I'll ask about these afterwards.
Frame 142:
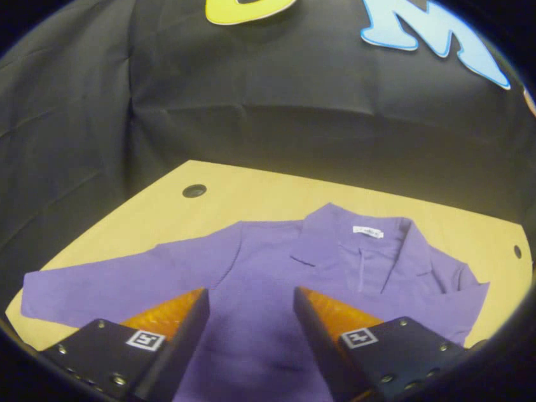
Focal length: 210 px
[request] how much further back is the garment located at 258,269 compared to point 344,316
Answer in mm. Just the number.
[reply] 148
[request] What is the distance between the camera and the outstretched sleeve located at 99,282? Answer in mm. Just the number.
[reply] 198
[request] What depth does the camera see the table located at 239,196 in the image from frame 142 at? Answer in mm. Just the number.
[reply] 401
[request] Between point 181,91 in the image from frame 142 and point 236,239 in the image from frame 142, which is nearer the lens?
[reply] point 236,239 in the image from frame 142
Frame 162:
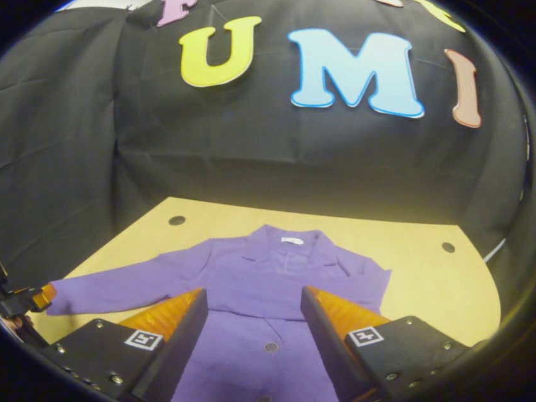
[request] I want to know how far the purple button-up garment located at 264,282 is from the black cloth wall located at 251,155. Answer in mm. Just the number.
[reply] 404
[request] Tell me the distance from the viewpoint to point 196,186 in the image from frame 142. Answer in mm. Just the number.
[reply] 444
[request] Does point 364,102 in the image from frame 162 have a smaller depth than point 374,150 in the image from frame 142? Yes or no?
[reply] no
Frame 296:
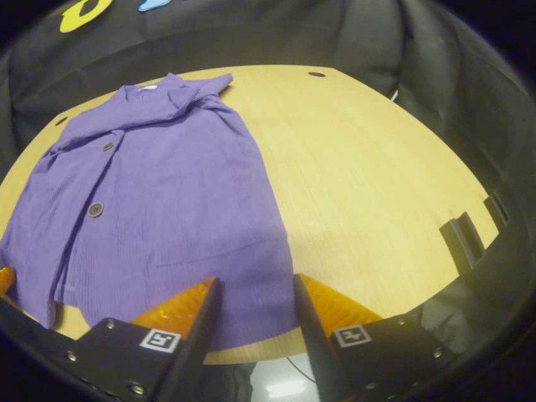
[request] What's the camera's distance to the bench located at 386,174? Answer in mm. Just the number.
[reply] 228
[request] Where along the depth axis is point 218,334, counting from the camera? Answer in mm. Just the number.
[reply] 114
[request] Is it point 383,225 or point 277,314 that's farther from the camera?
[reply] point 383,225
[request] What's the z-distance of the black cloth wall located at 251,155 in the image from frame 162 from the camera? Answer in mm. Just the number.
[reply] 590
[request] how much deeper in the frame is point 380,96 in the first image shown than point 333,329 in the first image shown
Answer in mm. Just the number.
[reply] 210
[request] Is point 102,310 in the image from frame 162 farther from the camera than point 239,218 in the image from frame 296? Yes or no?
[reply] yes
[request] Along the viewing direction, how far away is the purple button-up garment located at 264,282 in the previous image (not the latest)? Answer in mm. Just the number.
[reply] 360
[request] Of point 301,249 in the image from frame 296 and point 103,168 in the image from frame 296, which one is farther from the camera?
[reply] point 103,168 in the image from frame 296
